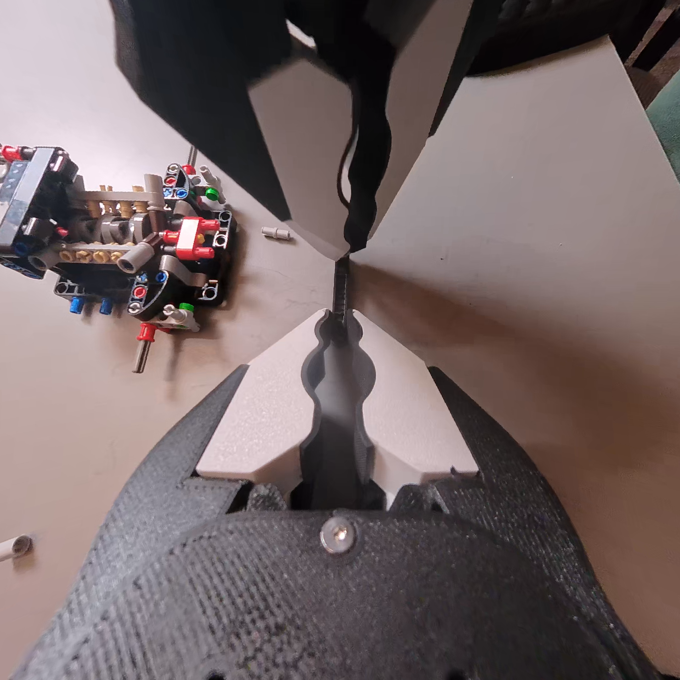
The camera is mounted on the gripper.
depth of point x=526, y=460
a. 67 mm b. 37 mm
a
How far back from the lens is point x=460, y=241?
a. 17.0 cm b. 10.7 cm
a
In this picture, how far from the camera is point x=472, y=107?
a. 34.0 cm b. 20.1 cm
b
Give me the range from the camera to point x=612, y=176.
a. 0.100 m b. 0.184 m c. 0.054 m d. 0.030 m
b
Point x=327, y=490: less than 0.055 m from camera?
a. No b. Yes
a
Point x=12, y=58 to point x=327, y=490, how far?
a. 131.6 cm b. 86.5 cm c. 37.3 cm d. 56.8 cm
c
